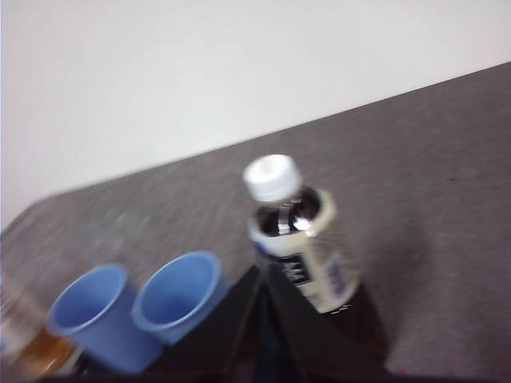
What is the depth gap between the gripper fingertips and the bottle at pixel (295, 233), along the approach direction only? Estimated 99 mm.
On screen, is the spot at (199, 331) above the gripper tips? No.
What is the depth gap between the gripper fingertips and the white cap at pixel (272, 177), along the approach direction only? Estimated 110 mm.
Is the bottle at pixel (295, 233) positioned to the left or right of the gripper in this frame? Right, as far as I can tell.
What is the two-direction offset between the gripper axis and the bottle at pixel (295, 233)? The gripper should go 21 mm right and 36 mm down.
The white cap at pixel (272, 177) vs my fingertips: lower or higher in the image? In the image, the white cap at pixel (272, 177) appears higher than the fingertips.
